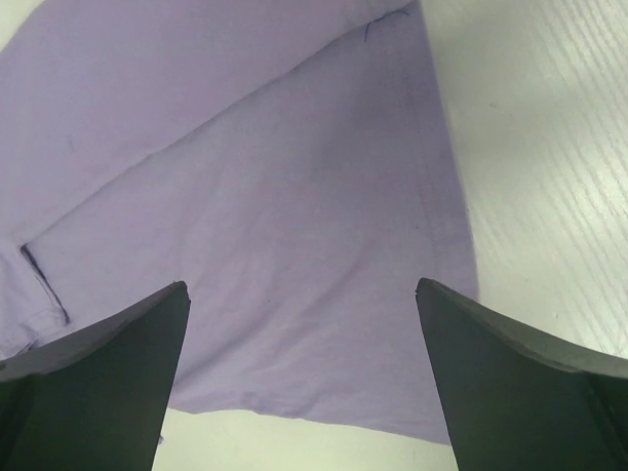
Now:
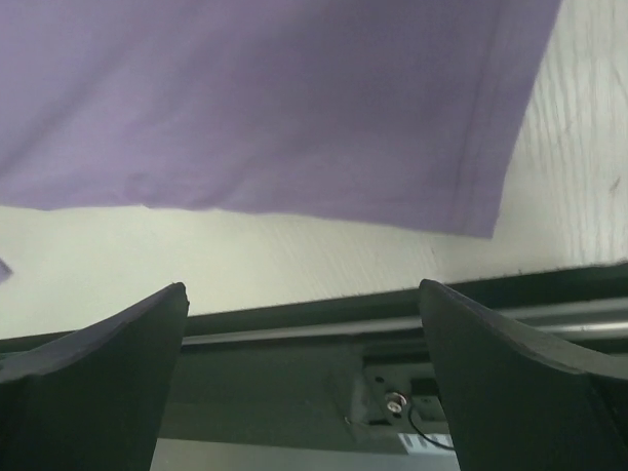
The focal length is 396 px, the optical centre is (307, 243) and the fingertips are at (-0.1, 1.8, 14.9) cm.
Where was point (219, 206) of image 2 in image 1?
[302, 417]
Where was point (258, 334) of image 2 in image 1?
out of view
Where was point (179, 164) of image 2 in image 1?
[275, 390]
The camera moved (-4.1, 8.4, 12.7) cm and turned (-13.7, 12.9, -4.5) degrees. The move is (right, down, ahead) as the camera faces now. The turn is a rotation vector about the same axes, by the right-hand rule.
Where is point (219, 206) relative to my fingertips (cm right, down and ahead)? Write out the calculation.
Same point in image 1: (302, 417)
Lens distortion: small
Corrected for the turn = (302, 417) rotated by (13.7, -12.9, 4.5) degrees = (205, 312)
Disparity in y = 312 - 206 = 106 px
Pixels from centre = 312 - 243 = 69 px
Depth = (focal length * move down - pixels from centre * move ahead) / disparity = (396 * 8.4 - 69 * 12.7) / 106 = (3326.4 - 876.3) / 106 = 2450.1 / 106 = 23.1 cm
Right of the camera = (x - centre x) * depth / focal length = (219 - 307) * 23.1 / 396 = -5.1 cm
Down from the camera = (y - centre y) * depth / focal length = (206 - 243) * 23.1 / 396 = -2.2 cm
From the fingertips = (right, down, depth) - fingertips = (-5.1, -2.2, 23.1) - (-0.1, 1.8, 14.9) = (-5.0, -4.0, 8.2) cm
Between the fingers? no
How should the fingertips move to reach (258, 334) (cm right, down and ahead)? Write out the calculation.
Same point in image 1: out of view, so can't triangulate
Depth by eye: about 29.1 cm
Right of the camera = (x - centre x) * depth / focal length = (258 - 307) * 29.1 / 396 = -3.6 cm
Down from the camera = (y - centre y) * depth / focal length = (334 - 243) * 29.1 / 396 = 6.7 cm
From the fingertips = (right, down, depth) - fingertips = (-3.6, 6.7, 29.1) - (-0.1, 1.8, 14.9) = (-3.5, 4.9, 14.2) cm
Between the fingers? no
